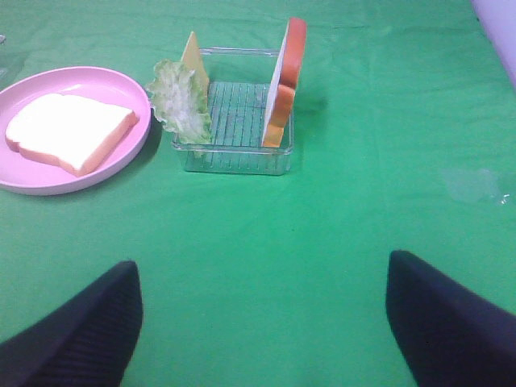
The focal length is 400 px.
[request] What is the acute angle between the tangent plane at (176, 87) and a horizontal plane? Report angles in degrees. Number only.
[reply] 56
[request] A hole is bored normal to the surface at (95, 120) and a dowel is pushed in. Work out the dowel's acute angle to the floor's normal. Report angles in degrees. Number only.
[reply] 4
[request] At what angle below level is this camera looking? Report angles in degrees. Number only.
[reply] 52
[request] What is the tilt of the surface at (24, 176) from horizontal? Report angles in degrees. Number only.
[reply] 11
